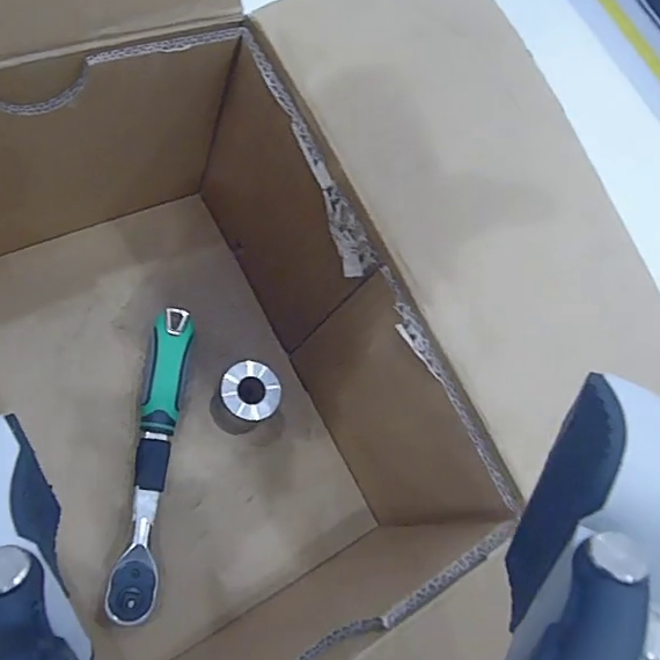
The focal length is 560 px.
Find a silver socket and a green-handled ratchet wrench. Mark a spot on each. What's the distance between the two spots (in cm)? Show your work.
Silver socket: at (250, 393), depth ≈ 36.2 cm
Green-handled ratchet wrench: at (152, 467), depth ≈ 34.9 cm
Gap across the image ≈ 7.3 cm
Depth gap = 36.2 - 34.9 = 1.3 cm
Straight-line distance = √(gap across the image² + depth gap²) = √(7.3² + 1.3²) = 7.4 cm
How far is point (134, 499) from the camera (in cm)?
34.6
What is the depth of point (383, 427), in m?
0.339
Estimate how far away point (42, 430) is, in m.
0.356
